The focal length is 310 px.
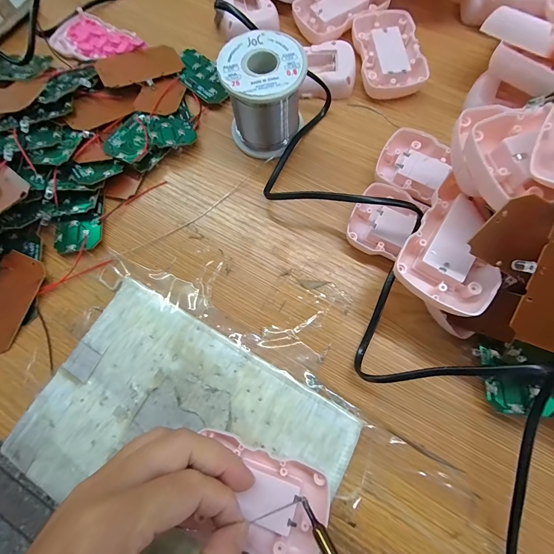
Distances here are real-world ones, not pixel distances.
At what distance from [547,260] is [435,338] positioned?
0.311 feet

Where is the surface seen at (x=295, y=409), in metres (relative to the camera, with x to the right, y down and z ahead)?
(0.012, 0.088, 0.206)

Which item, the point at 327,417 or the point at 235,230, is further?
the point at 235,230

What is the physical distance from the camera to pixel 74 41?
1.037ft

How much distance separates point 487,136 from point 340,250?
11.4cm

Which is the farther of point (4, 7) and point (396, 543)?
point (4, 7)

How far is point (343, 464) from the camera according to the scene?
0.645 feet

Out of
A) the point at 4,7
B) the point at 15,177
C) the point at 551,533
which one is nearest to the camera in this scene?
the point at 551,533

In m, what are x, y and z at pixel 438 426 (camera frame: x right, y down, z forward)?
(0.107, 0.099, 0.206)

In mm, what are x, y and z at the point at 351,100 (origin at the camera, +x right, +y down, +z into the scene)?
(68, -160, 282)

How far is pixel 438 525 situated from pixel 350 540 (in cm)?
5.5

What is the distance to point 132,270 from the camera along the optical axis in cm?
24.3

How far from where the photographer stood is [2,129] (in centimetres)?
25.7

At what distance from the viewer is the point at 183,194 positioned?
26.3cm

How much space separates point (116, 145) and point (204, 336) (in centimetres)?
17.9

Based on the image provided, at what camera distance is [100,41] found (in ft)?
1.005

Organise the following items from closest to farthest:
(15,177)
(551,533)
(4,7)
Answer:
(551,533) < (15,177) < (4,7)

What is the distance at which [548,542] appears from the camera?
18.6 cm

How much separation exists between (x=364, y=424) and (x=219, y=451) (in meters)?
0.097

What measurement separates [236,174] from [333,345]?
163mm

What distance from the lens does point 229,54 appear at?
22.0 cm

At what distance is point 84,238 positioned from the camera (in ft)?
0.810

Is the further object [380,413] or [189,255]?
[189,255]
